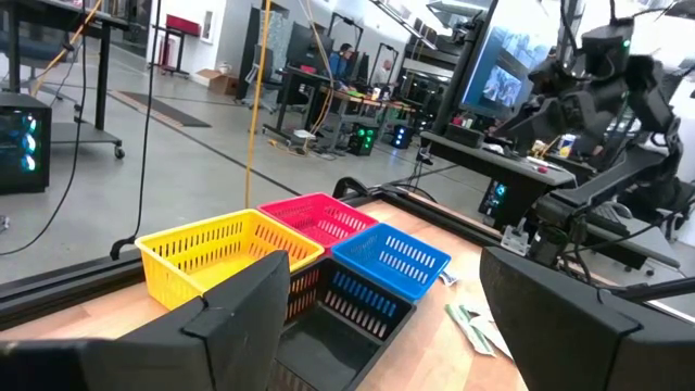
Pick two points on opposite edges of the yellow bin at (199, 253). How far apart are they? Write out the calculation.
True span ≈ 15.5 cm
Edge pixels: (145, 276), (298, 234)
Span in the image = √((298 - 145)² + (276 - 234)²) = 159 px
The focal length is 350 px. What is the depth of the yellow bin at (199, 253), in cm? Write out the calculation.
Distance from the camera = focal length × true span / span in the image = 350 × 15.5 / 159 = 34.1 cm
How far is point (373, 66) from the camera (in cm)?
429.0
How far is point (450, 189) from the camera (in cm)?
351.1
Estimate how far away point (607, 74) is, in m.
0.536
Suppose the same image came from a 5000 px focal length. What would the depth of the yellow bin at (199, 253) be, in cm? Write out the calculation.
Distance from the camera = focal length × true span / span in the image = 5000 × 15.5 / 159 = 487.4 cm
